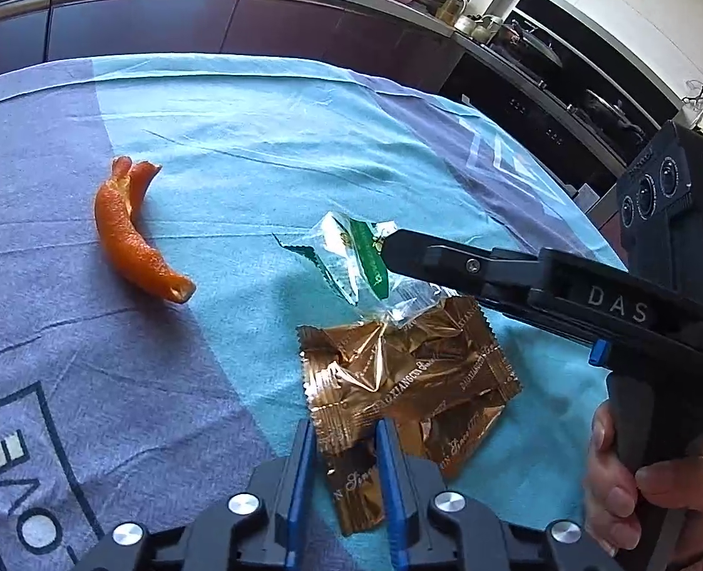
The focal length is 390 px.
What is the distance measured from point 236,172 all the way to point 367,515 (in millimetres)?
179

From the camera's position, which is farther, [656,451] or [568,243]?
[568,243]

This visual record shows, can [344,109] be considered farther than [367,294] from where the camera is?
Yes

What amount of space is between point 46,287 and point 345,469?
131 millimetres

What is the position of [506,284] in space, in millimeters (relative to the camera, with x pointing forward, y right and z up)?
(127, 54, 1)

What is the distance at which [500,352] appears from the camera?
0.168 metres

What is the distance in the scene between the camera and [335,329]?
148mm

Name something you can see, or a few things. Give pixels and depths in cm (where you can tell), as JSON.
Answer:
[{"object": "gold wrapper", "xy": [407, 388], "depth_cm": 13.9}, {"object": "orange peel", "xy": [135, 233]}]

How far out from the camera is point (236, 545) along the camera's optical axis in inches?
2.40

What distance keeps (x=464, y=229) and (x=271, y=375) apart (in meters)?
0.192

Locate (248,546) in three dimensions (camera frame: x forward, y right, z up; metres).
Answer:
(0.064, -0.021, -0.053)

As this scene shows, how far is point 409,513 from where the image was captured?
7.3 centimetres

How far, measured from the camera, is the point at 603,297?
100 mm

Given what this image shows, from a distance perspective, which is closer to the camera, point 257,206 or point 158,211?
point 158,211

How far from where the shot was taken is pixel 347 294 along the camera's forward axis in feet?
0.514

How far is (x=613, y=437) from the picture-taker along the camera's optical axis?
0.446 ft

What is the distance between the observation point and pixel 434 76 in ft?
4.773

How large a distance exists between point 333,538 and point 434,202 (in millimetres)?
234
